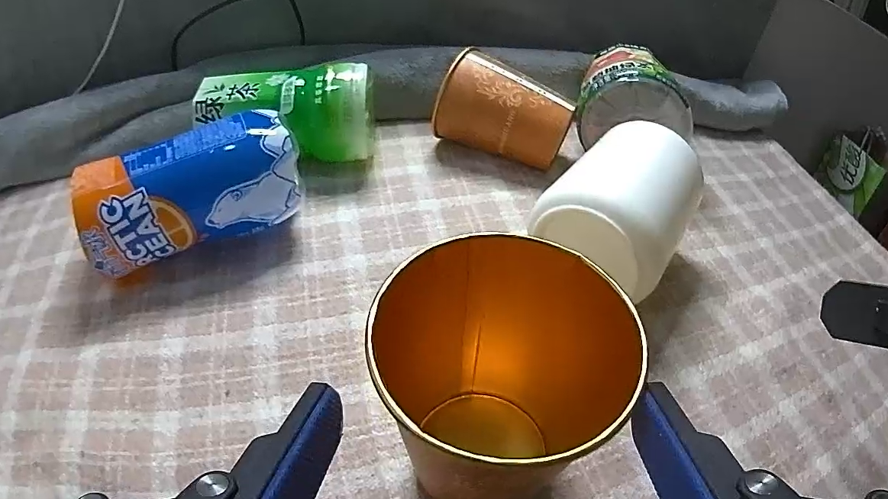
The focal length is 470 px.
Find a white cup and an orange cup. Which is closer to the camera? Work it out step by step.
White cup: pixel (621, 207), depth ≈ 19.3 cm
Orange cup: pixel (489, 107), depth ≈ 28.8 cm
Comparison: 19.3 < 28.8
Closer to the camera: white cup
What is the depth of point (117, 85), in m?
0.26
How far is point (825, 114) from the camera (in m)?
0.56
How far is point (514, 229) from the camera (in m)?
0.28
